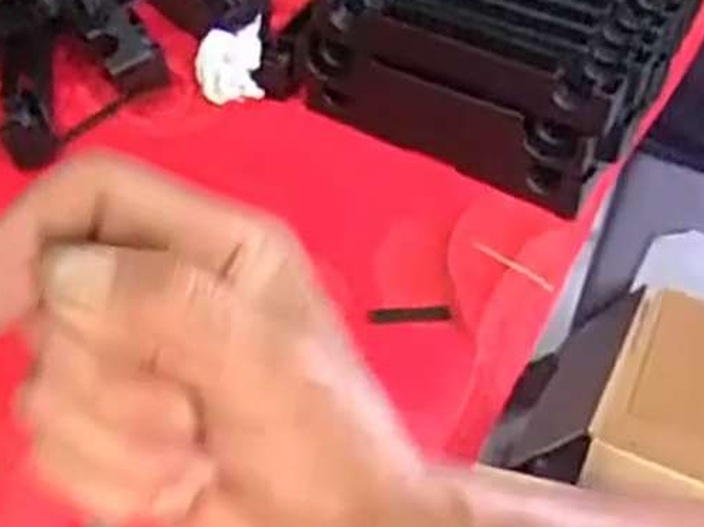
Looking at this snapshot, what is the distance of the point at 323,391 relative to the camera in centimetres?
23.5

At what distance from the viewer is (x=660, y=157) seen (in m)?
1.082

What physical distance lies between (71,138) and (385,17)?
207mm

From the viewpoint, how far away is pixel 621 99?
0.641m

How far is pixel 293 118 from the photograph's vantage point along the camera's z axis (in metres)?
0.765

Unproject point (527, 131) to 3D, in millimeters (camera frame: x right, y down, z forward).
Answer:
(103, -78, 672)

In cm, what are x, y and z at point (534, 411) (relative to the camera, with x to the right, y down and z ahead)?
(20.0, 16.3, 124.4)

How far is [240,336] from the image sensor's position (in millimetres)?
228

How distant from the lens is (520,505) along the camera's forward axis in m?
0.311

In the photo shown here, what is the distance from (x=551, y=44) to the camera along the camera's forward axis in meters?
0.684

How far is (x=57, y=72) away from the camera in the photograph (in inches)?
29.31

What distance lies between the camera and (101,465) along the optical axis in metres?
0.251

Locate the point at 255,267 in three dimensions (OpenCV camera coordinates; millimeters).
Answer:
(-21, 1, 249)

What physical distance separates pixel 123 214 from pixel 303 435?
0.062m
